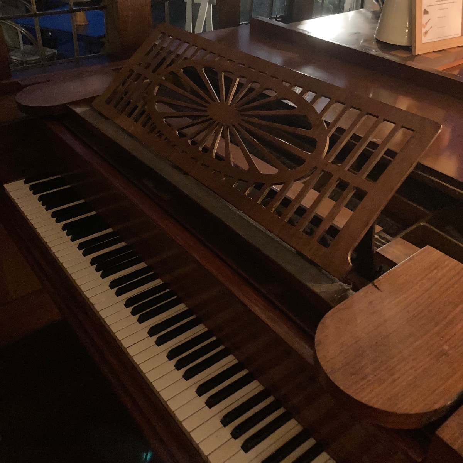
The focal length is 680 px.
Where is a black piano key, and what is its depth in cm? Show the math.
Location: (219, 379)
Edge pixels: (196, 393), (242, 364)
Apparent span = sqrt((242 - 196)^2 + (393 - 364)^2) = 54 px
Physical span: about 8.8 cm
Depth = focal length * physical span / apparent span = 680 * 8.8 / 54 = 110.8 cm
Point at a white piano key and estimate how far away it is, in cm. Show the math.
Location: (215, 440)
Edge pixels: (201, 450), (227, 431)
Apparent span = sqrt((227 - 201)^2 + (450 - 431)^2) = 32 px
Physical span: about 4.8 cm
Depth = focal length * physical span / apparent span = 680 * 4.8 / 32 = 102.0 cm
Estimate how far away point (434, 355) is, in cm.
83.4
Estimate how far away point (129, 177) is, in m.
1.264
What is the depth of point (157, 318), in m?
1.184
